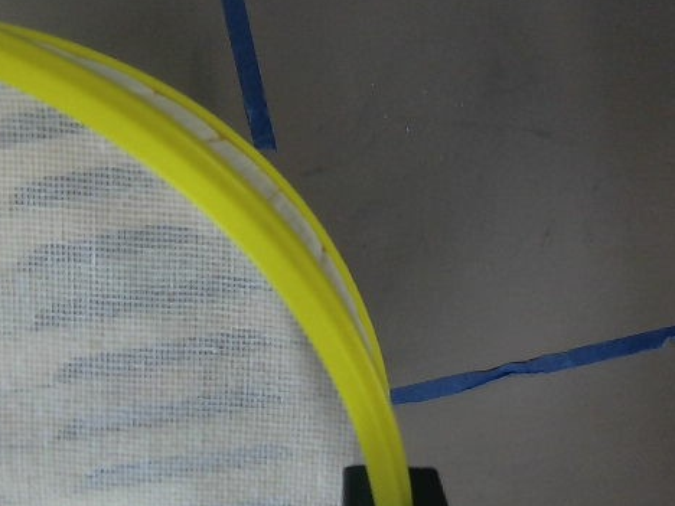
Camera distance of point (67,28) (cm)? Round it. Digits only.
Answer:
30
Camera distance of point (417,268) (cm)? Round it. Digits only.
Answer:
33
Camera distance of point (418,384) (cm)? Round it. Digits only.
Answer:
33
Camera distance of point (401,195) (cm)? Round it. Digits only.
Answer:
32
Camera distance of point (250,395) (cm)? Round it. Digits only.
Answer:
15
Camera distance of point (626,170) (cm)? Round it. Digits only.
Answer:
32
